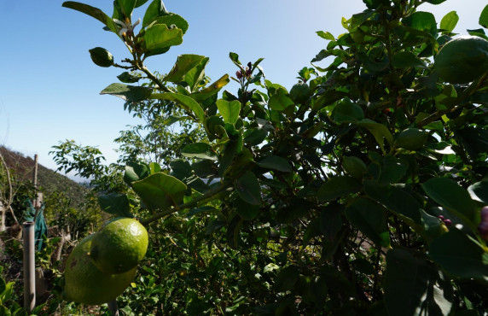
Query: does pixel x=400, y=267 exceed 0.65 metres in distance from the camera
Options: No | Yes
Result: No
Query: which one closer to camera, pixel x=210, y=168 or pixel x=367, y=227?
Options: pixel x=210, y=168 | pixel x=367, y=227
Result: pixel x=367, y=227
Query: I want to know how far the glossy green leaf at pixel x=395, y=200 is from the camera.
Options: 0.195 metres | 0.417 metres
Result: 0.417 metres
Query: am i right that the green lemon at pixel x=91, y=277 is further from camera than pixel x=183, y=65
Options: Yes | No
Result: No
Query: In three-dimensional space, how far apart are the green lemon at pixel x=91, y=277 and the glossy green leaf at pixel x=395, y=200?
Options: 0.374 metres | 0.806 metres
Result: 0.374 metres
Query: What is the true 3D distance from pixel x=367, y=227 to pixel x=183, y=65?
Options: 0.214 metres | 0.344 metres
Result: 0.344 metres
